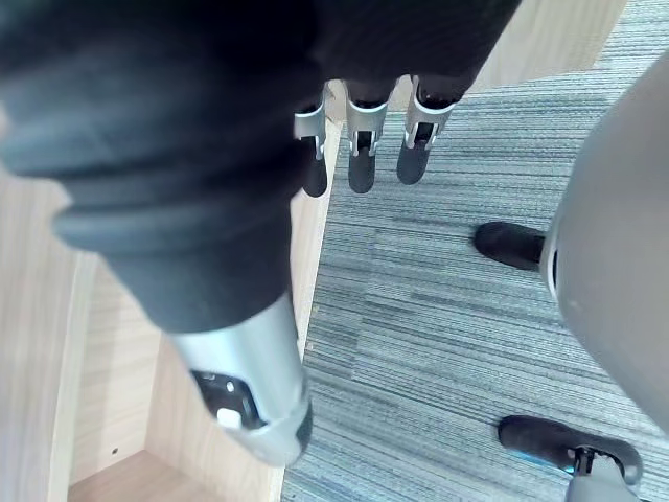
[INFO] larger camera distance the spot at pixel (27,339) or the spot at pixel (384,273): spot at pixel (384,273)
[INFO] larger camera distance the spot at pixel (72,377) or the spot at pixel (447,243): spot at pixel (447,243)
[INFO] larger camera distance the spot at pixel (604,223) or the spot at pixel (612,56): spot at pixel (612,56)
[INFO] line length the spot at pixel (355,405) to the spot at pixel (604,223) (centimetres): 58.4
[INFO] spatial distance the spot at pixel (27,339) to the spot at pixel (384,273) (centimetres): 52.3
